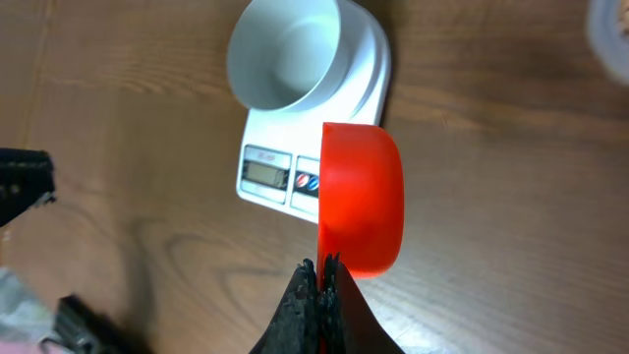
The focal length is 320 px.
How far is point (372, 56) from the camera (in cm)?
27.9
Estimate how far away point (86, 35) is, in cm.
64.1
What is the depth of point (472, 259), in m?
0.260
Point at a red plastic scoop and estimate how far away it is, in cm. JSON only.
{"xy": [361, 188], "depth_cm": 10.6}
